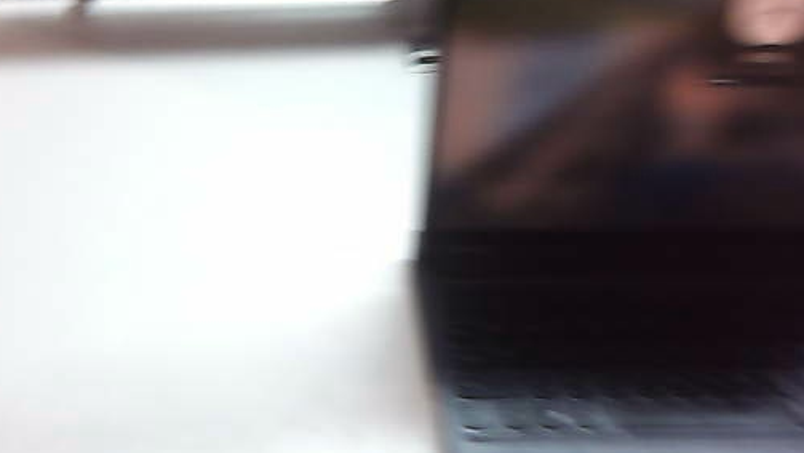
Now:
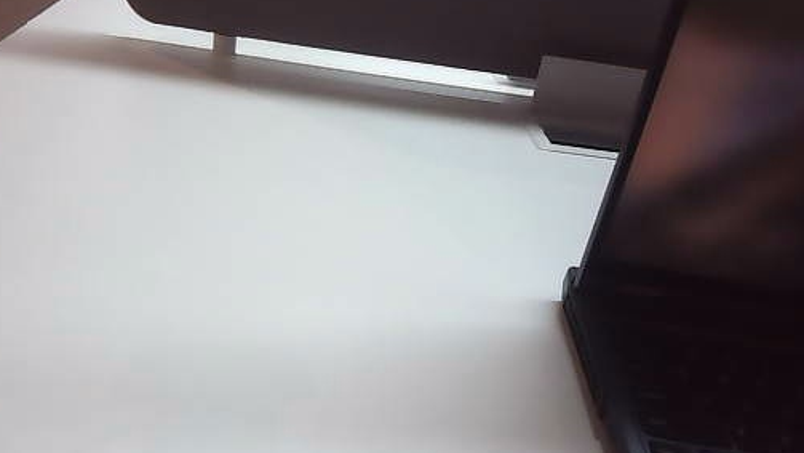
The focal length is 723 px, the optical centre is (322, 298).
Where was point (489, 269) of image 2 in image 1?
[349, 238]
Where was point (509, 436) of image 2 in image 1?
[358, 414]
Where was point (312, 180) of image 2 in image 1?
[185, 166]
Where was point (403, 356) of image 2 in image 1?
[271, 353]
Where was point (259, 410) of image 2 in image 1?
[152, 437]
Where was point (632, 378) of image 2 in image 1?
[453, 345]
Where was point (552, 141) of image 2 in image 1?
[418, 60]
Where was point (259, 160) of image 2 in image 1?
[133, 153]
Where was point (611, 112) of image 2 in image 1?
hidden
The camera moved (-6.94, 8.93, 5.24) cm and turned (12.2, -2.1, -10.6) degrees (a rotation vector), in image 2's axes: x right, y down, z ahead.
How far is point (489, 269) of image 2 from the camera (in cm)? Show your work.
In image 1: (349, 238)
Lens distortion: small
Corrected for the turn = (349, 238) rotated by (-12.2, 2.1, 10.6) degrees = (372, 400)
Shift in y = 400 - 269 = 131 px
Pixels from centre = 400 - 298 = 102 px
Depth = (focal length · move down - pixels from centre · move ahead) / shift = (723 · 8.93 - 102 · 5.24) / 131 = (6456.39 - 534.48) / 131 = 5921.91 / 131 = 45.2 cm
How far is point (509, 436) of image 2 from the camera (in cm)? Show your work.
In image 1: (358, 414)
Lens distortion: small
Corrected for the turn = (358, 414) rotated by (-12.2, 2.1, 10.6) degrees = (349, 587)
Shift in x = 349 - 509 = -160 px
Pixels from centre = 349 - 322 = 27 px
Depth = (focal length · move right - pixels from centre · move ahead) / shift = (723 · (-6.94) - 27 · 5.24) / (-160) = (-5017.62 - 141.48) / (-160) = -5159.1 / (-160) = 32.2 cm
